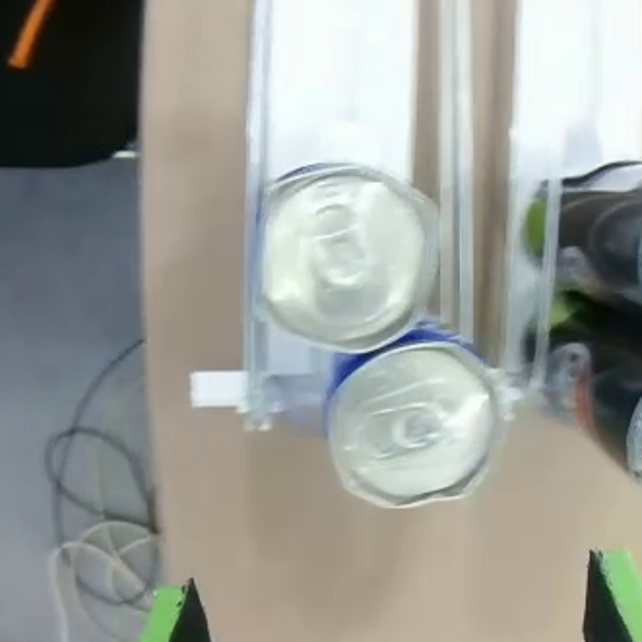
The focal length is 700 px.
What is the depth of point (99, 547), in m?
1.342
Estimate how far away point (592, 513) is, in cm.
37.8
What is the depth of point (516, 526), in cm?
37.6
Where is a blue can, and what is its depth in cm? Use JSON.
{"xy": [414, 406], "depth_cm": 19.8}
